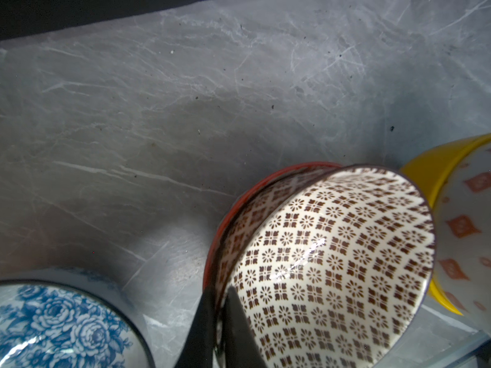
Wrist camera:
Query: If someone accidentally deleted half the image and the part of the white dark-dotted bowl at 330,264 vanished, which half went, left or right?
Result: Right.
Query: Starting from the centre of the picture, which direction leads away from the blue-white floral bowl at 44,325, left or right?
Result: Right.
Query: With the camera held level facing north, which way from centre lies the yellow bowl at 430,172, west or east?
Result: East.
